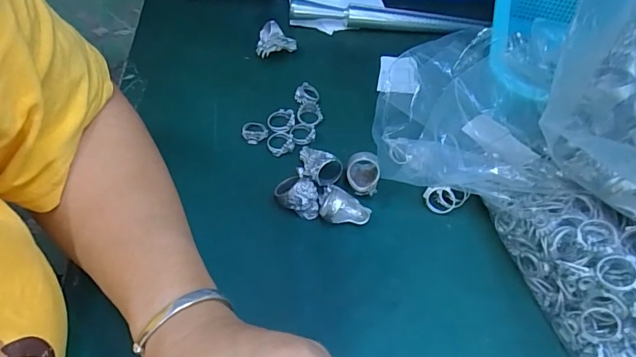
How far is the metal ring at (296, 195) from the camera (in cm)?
31.5
